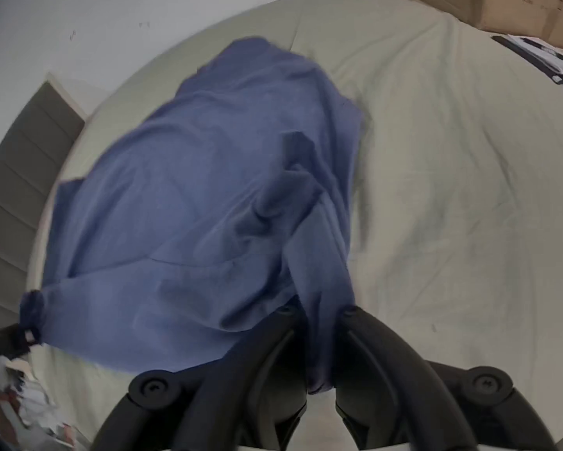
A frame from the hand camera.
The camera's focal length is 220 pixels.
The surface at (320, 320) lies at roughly 8.9 centimeters from the camera.
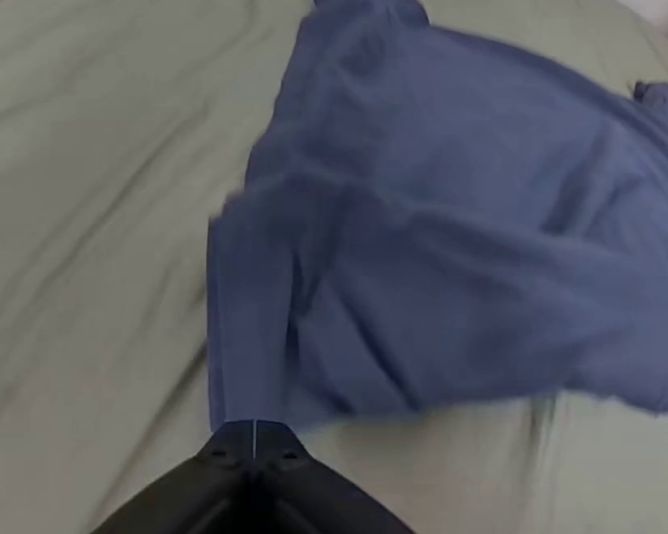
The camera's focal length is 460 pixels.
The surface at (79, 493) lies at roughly 13.4 centimeters from the camera.
